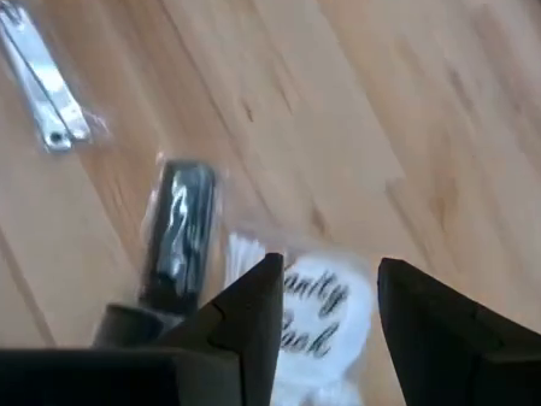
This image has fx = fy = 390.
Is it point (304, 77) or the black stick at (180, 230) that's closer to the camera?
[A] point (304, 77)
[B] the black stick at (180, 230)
[B] the black stick at (180, 230)
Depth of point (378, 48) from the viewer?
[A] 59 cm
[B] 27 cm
[B] 27 cm
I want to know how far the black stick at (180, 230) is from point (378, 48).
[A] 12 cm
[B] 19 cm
[B] 19 cm
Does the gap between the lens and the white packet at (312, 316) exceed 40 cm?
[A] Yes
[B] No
[B] No
